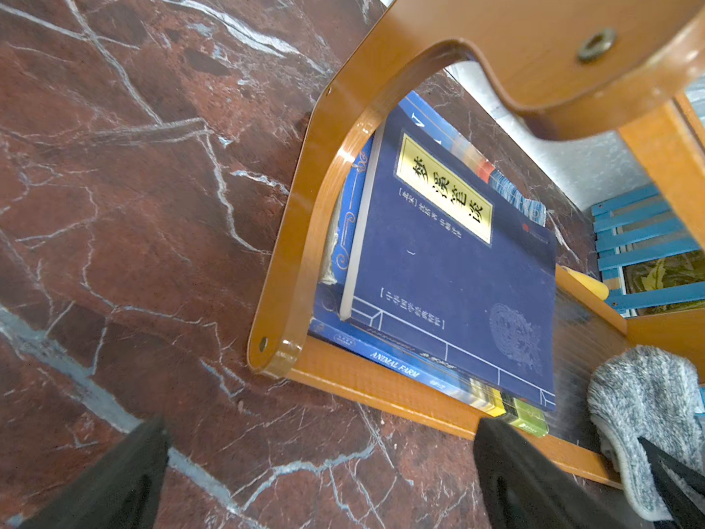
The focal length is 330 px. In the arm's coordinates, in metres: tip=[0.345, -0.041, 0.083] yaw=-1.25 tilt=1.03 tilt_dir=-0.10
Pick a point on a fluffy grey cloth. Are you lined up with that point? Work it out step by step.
Fluffy grey cloth: pixel (644, 393)
Going straight down, the gripper lands at: (231, 428)
Offset right in the picture: about 0.368 m
Offset up in the picture: about 0.021 m
Picture right, in the arm's axes = (cos(yaw), sin(yaw)) = (cos(-1.25), sin(-1.25)) = (0.315, -0.949)
Picture up, in the arm's axes = (-sin(yaw), cos(yaw)) = (0.949, 0.315)
Move = offset right * picture right + offset up * picture up = 0.368 * (0.315, -0.949) + 0.021 * (0.949, 0.315) = (0.136, -0.343) m
Target = tip + move = (0.345, -0.041) + (0.136, -0.343) = (0.481, -0.384) m
Distance to move = sqrt(0.136^2 + (-0.343)^2) = 0.369 m
Lined up (within 0.02 m)? 0.369 >= 0.02, so no
